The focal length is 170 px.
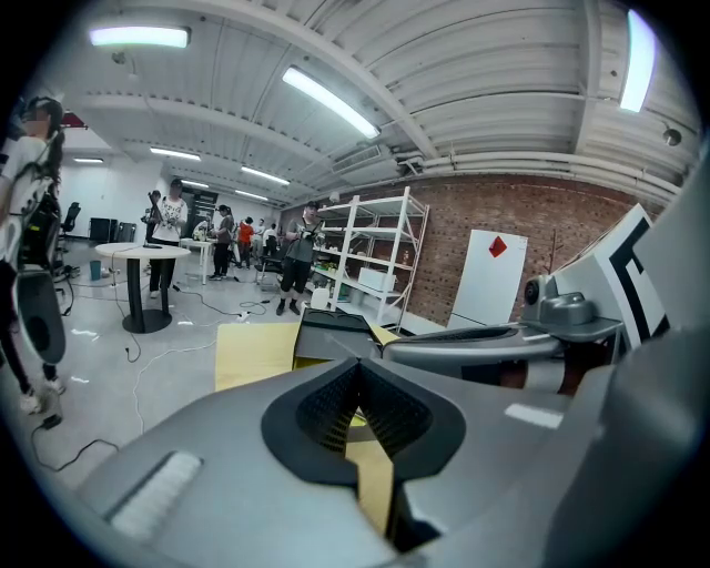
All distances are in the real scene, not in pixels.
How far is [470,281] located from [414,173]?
21.457ft

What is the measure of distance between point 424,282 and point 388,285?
202.3 cm

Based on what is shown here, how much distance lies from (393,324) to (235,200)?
65.396ft

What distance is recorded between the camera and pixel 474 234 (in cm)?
469.9

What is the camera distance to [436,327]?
728.8 cm

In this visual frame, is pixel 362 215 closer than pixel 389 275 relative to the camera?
No

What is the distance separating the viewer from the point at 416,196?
8324 millimetres

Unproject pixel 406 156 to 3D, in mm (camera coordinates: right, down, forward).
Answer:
(2416, -6378, 7187)

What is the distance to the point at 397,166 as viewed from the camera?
788.1cm

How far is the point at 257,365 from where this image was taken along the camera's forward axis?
119.2 cm

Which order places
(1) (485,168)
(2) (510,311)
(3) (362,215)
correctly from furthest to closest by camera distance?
(3) (362,215) → (1) (485,168) → (2) (510,311)

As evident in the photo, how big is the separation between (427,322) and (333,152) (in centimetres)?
1090.7

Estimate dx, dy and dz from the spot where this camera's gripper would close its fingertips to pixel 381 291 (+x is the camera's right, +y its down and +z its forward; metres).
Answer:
(1.007, 0.342, 7.496)

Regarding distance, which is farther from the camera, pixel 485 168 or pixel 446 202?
pixel 446 202

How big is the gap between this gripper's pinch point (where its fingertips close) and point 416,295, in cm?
858.9

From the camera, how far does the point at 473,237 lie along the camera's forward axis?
15.518 ft

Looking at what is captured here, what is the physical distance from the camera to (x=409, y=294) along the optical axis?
8.436 metres

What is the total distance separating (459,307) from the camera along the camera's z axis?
500.3 centimetres

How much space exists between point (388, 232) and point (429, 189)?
11.998 feet

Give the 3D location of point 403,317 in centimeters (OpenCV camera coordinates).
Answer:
(234.0, 186.4, 859.4)

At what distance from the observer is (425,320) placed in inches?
303.21

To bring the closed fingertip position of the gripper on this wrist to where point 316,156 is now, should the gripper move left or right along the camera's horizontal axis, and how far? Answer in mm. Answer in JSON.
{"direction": "left", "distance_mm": 2705}

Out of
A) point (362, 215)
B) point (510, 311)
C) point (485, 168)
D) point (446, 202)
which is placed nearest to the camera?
point (510, 311)

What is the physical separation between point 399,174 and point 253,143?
31.619 feet

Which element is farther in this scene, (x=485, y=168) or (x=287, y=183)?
(x=287, y=183)

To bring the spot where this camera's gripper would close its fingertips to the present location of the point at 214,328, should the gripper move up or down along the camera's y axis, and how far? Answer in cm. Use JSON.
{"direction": "down", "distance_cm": 155.1}

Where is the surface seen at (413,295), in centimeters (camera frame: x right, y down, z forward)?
(276.7, 66.8, 830.4)
